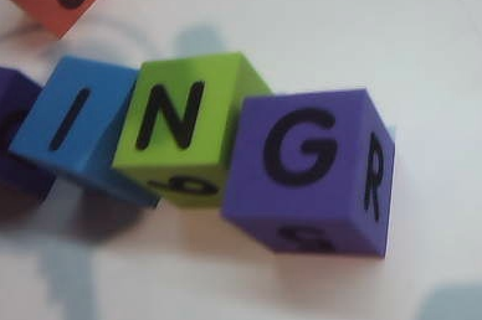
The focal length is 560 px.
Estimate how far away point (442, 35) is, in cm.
26.5
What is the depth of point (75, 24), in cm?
35.9
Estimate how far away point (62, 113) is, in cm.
25.4
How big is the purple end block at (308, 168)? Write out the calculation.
Real size ≈ 6.4 cm
Opposite edges: (305, 251), (312, 93)
Size in pixels = √((312 - 305)² + (251 - 93)²) = 158 px
